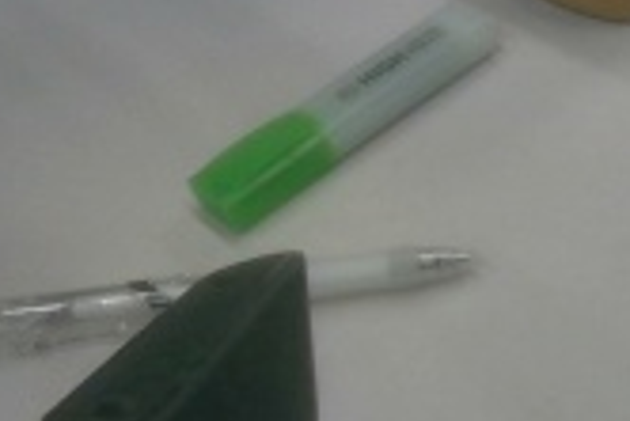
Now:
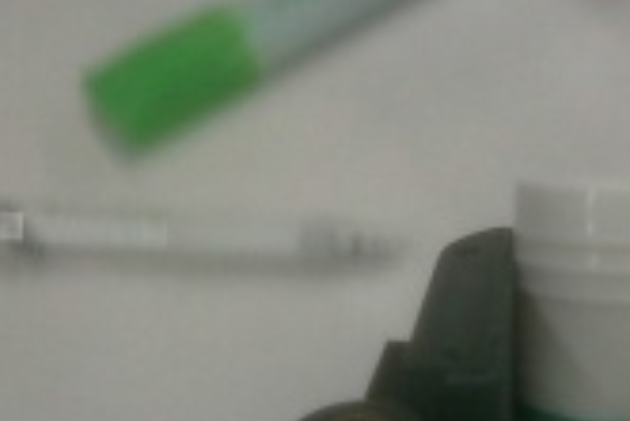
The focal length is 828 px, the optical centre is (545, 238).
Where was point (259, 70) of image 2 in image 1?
[333, 152]
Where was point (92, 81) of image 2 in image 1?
[195, 180]
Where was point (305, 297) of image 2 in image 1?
[400, 315]
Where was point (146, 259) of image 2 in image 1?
hidden
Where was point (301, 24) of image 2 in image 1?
[364, 112]
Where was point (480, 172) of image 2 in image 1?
[531, 199]
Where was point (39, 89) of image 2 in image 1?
[155, 200]
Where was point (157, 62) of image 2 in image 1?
[252, 155]
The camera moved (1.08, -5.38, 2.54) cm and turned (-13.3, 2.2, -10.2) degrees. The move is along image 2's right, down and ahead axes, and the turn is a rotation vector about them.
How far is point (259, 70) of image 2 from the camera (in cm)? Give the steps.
In image 1: (333, 152)
Lens distortion: small
Without the rotation = (333, 152) rotated by (13.3, -2.2, 10.2) degrees = (323, -95)
Disparity in y = -95 − 70 = -165 px
Pixels from centre = -95 − 238 = -333 px
Depth = (focal length × move down − pixels from centre × move ahead) ÷ disparity = (828 × (-5.38) − (-333) × 2.54) ÷ (-165) = (-4454.64 − (-845.82)) ÷ (-165) = -3608.82 ÷ (-165) = 21.9 cm
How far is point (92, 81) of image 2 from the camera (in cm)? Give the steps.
In image 1: (195, 180)
Lens distortion: small
Without the rotation = (195, 180) rotated by (13.3, -2.2, 10.2) degrees = (171, -92)
Disparity in y = -92 − 81 = -173 px
Pixels from centre = -92 − 238 = -330 px
Depth = (focal length × move down − pixels from centre × move ahead) ÷ disparity = (828 × (-5.38) − (-330) × 2.54) ÷ (-173) = (-4454.64 − (-838.2)) ÷ (-173) = -3616.44 ÷ (-173) = 20.9 cm
